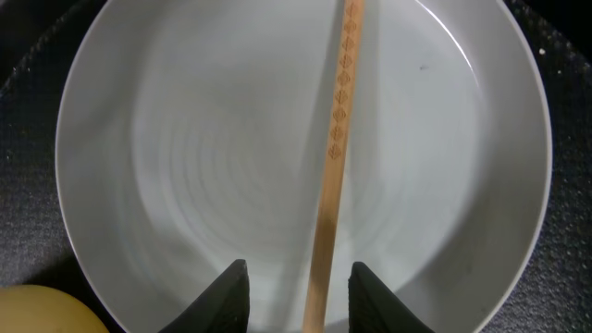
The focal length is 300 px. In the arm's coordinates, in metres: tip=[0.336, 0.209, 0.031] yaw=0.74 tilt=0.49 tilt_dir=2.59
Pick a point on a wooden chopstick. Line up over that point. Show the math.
Wooden chopstick: at (331, 197)
Going straight down, the gripper lands at: (306, 248)
Gap right in the picture ≈ 0.011 m
Gap up in the picture ≈ 0.022 m
Picture right, in the arm's axes = (cos(yaw), sin(yaw)) = (cos(0.74), sin(0.74)) = (0.738, 0.674)
Picture up, in the arm's axes = (-sin(yaw), cos(yaw)) = (-0.674, 0.738)
Move = gap right * picture right + gap up * picture up = 0.011 * (0.738, 0.674) + 0.022 * (-0.674, 0.738) = (-0.007, 0.024) m
New position = tip + move = (0.336, 0.209) + (-0.007, 0.024) = (0.329, 0.233) m
Distance to move = sqrt((-0.007)^2 + 0.024^2) = 0.025 m
Lined up before the move (within 0.02 m)? 0.025 >= 0.02, so no
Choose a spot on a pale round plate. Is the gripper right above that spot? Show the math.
Pale round plate: at (196, 110)
Going straight down, the gripper lands at: (306, 248)
Gap right in the picture ≈ -0.052 m
Gap up in the picture ≈ 0.062 m
Picture right, in the arm's axes = (cos(yaw), sin(yaw)) = (cos(0.74), sin(0.74)) = (0.738, 0.674)
Picture up, in the arm's axes = (-sin(yaw), cos(yaw)) = (-0.674, 0.738)
Move = gap right * picture right + gap up * picture up = -0.052 * (0.738, 0.674) + 0.062 * (-0.674, 0.738) = (-0.080, 0.011) m
New position = tip + move = (0.336, 0.209) + (-0.080, 0.011) = (0.256, 0.220) m
Distance to move = sqrt((-0.080)^2 + 0.011^2) = 0.081 m
Lined up (within 0.02 m)? 0.081 >= 0.02, so no
